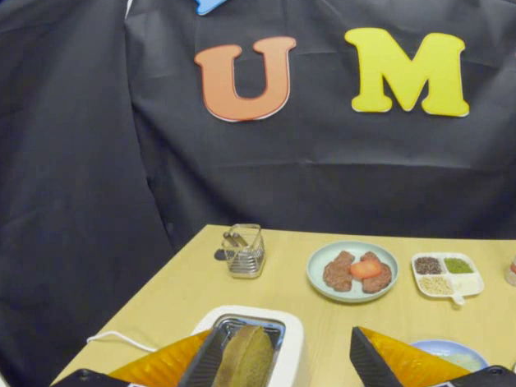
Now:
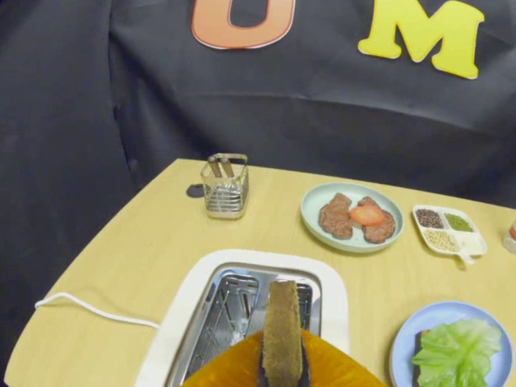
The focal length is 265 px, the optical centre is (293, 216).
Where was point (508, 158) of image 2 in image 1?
[513, 188]
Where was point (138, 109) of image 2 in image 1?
[168, 178]
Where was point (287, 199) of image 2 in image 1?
[296, 260]
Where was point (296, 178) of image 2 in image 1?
[306, 240]
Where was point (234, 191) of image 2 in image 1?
[252, 256]
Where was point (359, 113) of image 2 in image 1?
[361, 171]
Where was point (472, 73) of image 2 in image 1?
[462, 110]
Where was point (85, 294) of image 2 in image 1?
[131, 333]
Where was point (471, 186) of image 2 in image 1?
[480, 223]
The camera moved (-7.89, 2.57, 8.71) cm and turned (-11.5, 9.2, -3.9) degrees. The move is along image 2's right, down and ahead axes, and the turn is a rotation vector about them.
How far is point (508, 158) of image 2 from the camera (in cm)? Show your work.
Same point in image 1: (513, 188)
Lens distortion: too large to triangulate
Estimated depth ~ 62.8 cm
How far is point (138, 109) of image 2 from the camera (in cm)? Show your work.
Same point in image 1: (168, 178)
Lens distortion: too large to triangulate
Estimated depth ~ 64.4 cm
